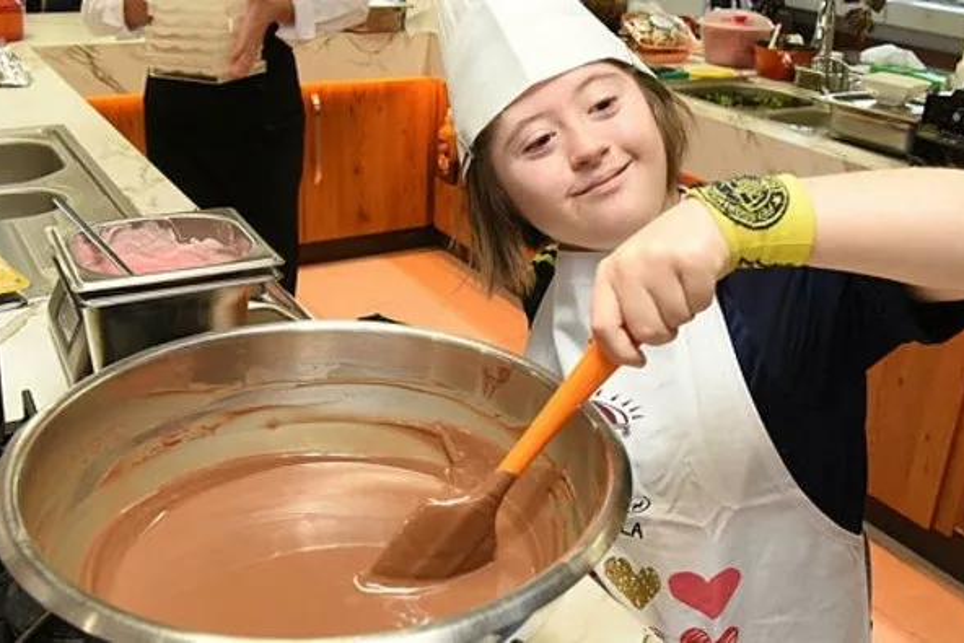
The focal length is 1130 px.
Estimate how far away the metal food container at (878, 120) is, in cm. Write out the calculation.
Endpoints: (825, 101), (916, 124)
Actual size ≈ 20.5 cm
Apparent size = √((916 − 825)² + (124 − 101)²) = 94 px
Distance = focal length × actual size ÷ apparent size = 1130 × 20.5 ÷ 94 = 246.4 cm
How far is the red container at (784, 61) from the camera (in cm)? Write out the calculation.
Endpoints: (755, 56), (813, 56)
Actual size ≈ 16.2 cm
Apparent size = 813 − 755 = 58 px
Distance = focal length × actual size ÷ apparent size = 1130 × 16.2 ÷ 58 = 315.6 cm
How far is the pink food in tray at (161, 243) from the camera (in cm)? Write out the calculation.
Endpoints: (73, 256), (247, 237)
Actual size ≈ 16.8 cm
Apparent size = √((247 − 73)² + (256 − 237)²) = 175 px
Distance = focal length × actual size ÷ apparent size = 1130 × 16.8 ÷ 175 = 108.5 cm
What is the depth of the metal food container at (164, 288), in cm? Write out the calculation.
Endpoints: (48, 317), (276, 253)
Actual size ≈ 21.1 cm
Apparent size = √((276 − 48)² + (317 − 253)²) = 237 px
Distance = focal length × actual size ÷ apparent size = 1130 × 21.1 ÷ 237 = 100.6 cm
